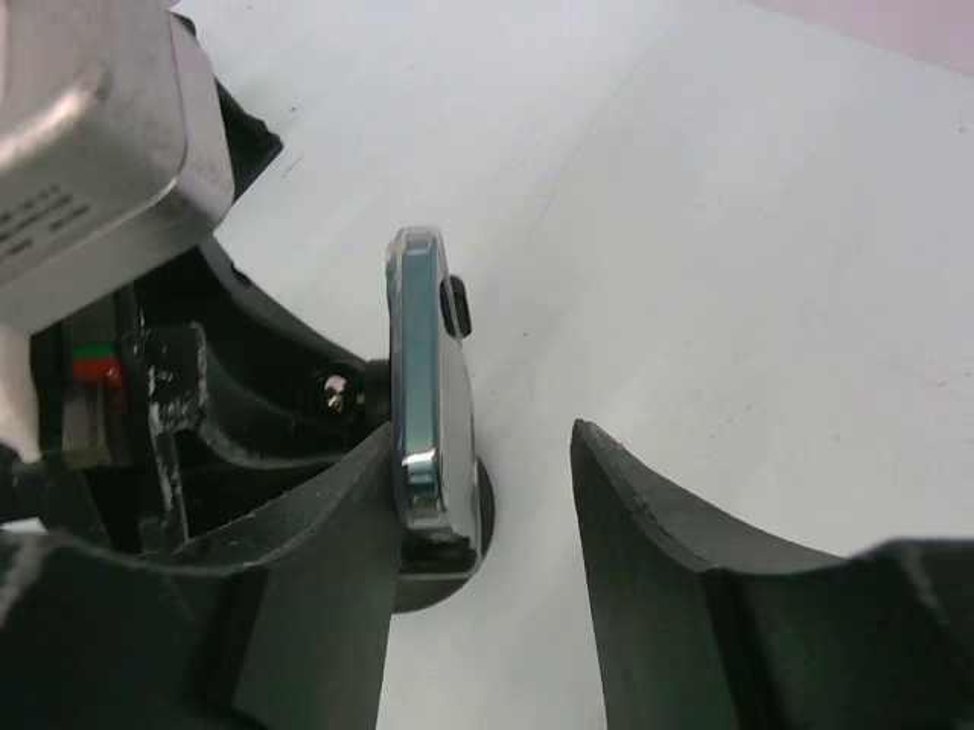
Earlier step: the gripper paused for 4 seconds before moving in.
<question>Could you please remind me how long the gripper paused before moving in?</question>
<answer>4 seconds</answer>
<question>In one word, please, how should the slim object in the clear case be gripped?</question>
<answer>Gently</answer>
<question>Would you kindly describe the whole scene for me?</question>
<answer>Two dark gripper fingers reach in from the bottom of the view over a plain, pale surface. Near the left finger, a slim, blue-green-edged item in a clear case stands upright against a black support. Black and silver-grey equipment fills the left side, while the right side is mostly empty.</answer>
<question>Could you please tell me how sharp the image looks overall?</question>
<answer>Slightly soft and grainy</answer>
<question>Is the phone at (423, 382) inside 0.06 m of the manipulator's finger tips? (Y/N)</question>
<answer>Y</answer>
